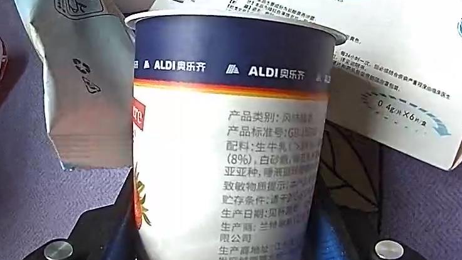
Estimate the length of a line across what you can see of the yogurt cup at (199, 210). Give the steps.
Physical size ≈ 4.2 cm
Edges: (132, 203), (307, 222)
Size in pixels = √((307 - 132)² + (222 - 203)²) = 176 px
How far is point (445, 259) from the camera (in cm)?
11.0
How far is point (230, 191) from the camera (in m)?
0.08
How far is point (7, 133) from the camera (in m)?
0.18
